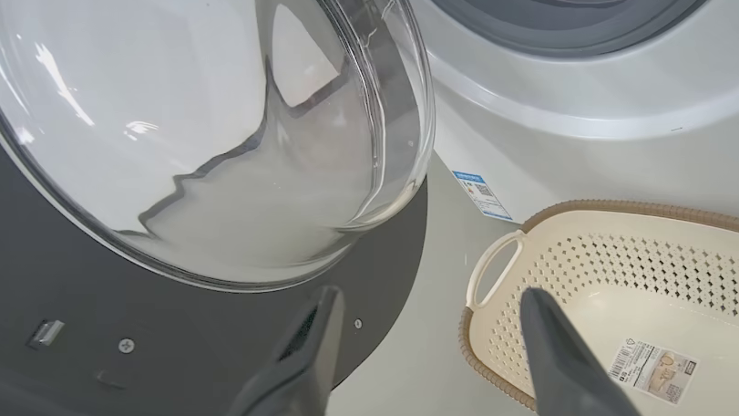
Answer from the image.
Query: I want to know how far the spot at (501, 199) is from the spot at (482, 269). In millimeters, please.
Result: 198 mm
Query: How far is the spot at (691, 235) from where the picture was taken? In millimeters, please.
Result: 414 mm
Query: what depth is the spot at (700, 28) at
In millimeters, please.
Result: 305 mm
Query: Checking: how far is the spot at (446, 300) from the spot at (700, 28)? In millimeters, please.
Result: 531 mm
Query: Would you say the spot at (482, 269) or the spot at (471, 261) is farther from the camera?
Result: The spot at (471, 261)
Query: Camera-to-spot at (446, 300) range? In millimeters, please.
Result: 742 mm
Query: Give the depth of the spot at (501, 199) relative to the camera. In millimeters, please.
Result: 678 mm
Query: From the spot at (620, 274), how far is the spot at (471, 261)? In millimeters, please.
Result: 276 mm
